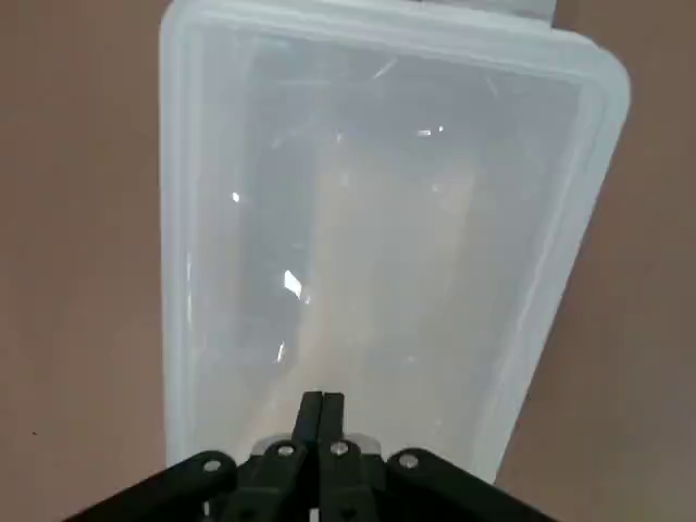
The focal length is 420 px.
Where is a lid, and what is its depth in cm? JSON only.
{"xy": [370, 218], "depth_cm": 25.8}
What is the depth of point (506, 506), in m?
0.084
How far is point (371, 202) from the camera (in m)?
0.255
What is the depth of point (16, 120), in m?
0.265
